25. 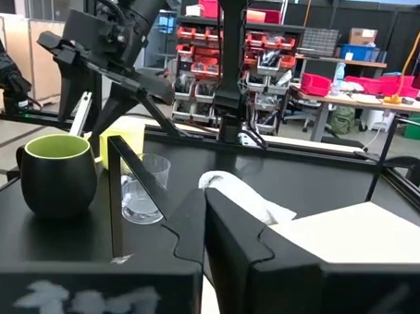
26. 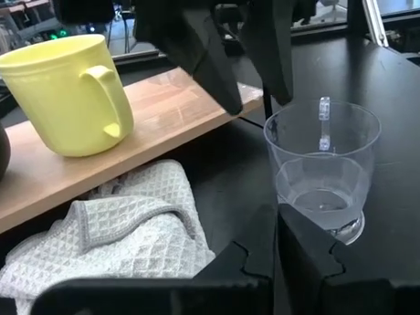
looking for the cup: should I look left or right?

right

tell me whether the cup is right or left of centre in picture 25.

left

